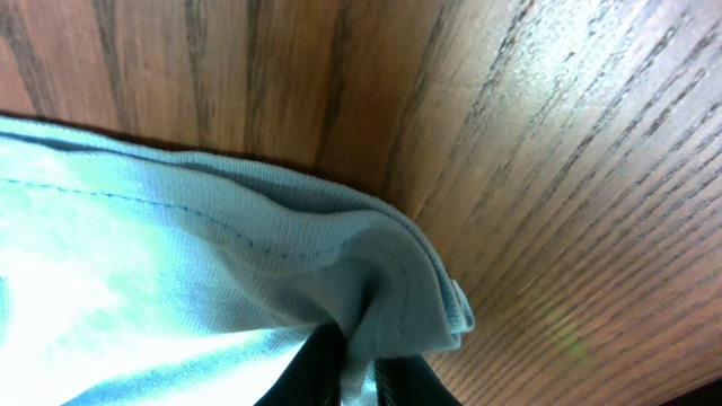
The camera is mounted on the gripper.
The camera sees the spot at <344, 359> at a depth of 3.0 in.
The camera sees the spot at <359, 122> at a depth of 2.3 in.
In camera coordinates, the spot at <690, 183> has a depth of 2.5 in.
The spot at <89, 270> sits 2.9 in from the camera.
Along the camera's viewing axis, the spot at <199, 356> is 3.8 in out.
The depth of the spot at <358, 325> is 3.1 in.
